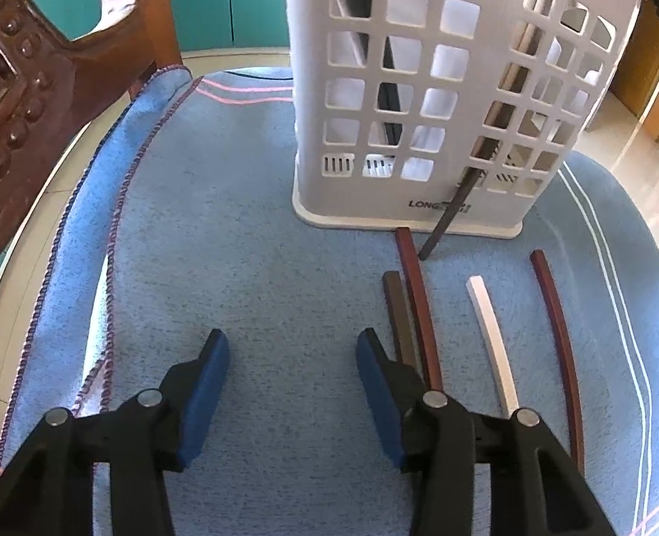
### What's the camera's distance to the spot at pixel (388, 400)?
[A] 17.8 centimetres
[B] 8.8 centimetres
[B] 8.8 centimetres

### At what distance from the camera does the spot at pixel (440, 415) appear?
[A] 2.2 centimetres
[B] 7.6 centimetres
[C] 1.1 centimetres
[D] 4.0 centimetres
[B] 7.6 centimetres

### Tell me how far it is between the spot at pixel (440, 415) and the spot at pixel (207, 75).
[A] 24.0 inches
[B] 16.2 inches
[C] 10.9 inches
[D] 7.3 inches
[C] 10.9 inches

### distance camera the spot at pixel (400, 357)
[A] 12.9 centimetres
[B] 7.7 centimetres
[A] 12.9 centimetres

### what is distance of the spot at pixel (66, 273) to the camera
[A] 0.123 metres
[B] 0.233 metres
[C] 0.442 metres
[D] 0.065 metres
[A] 0.123 metres

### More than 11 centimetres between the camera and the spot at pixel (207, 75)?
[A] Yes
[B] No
[A] Yes

